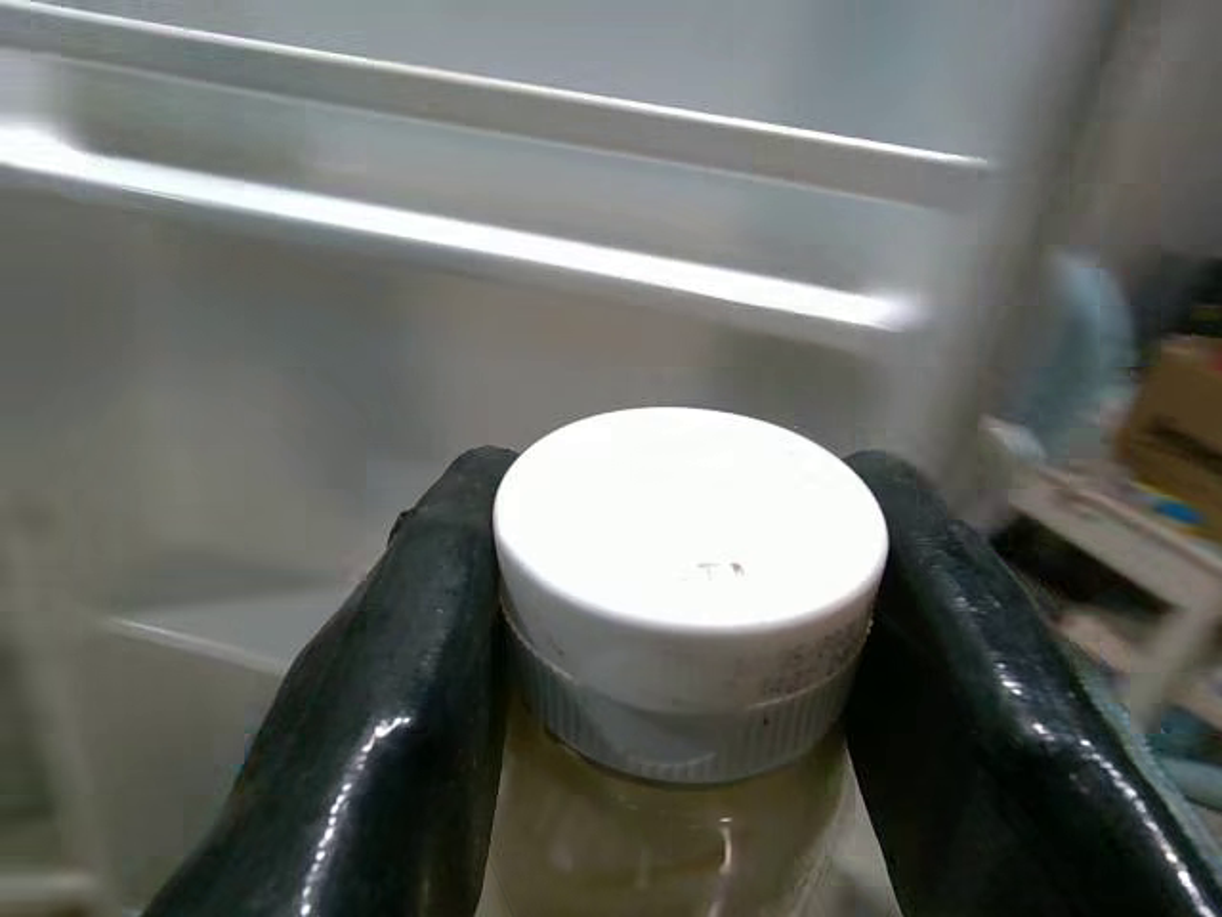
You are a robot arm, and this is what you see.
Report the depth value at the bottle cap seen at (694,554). ~0.065 m.
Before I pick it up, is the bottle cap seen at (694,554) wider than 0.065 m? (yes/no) No.
